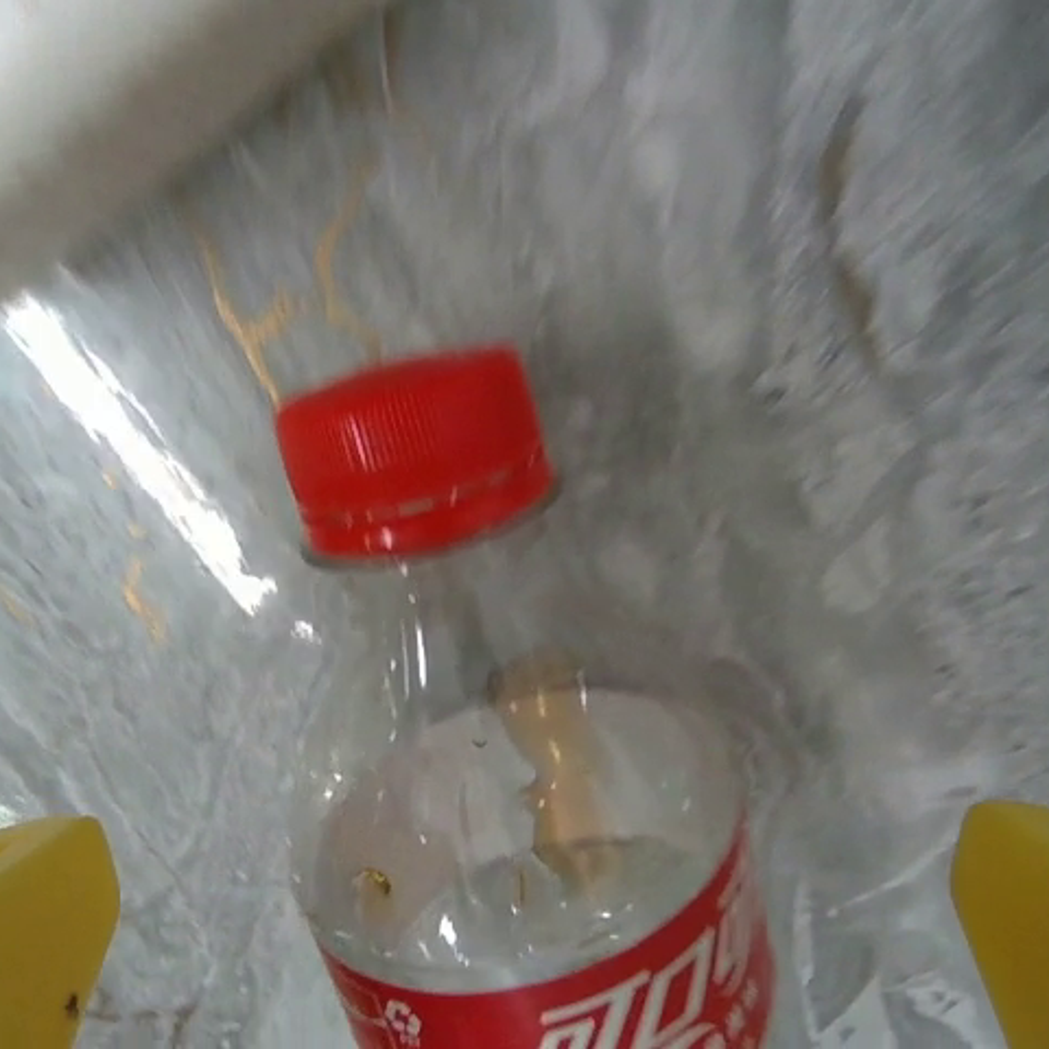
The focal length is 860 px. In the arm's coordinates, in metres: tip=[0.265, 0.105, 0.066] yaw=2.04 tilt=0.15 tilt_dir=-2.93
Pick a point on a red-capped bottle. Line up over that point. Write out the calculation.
Red-capped bottle: pixel (525, 862)
Going straight down, the gripper lands at: (533, 832)
Error right in the picture ~ -0.001 m
Error up in the picture ~ -0.004 m
Picture right, in the arm's axes = (cos(yaw), sin(yaw)) = (cos(2.04), sin(2.04)) = (-0.452, 0.892)
Picture up, in the arm's axes = (-sin(yaw), cos(yaw)) = (-0.892, -0.452)
Move = error right * picture right + error up * picture up = -0.001 * (-0.452, 0.892) + (-0.004) * (-0.892, -0.452) = (0.004, 0.001) m
Goal = tip + move = (0.265, 0.105) + (0.004, 0.001) = (0.269, 0.106) m
Distance to move = sqrt(0.004**2 + 0.001**2) = 0.004 m
Lined up to begin with (within 0.02 m)? 0.004 < 0.02, so yes
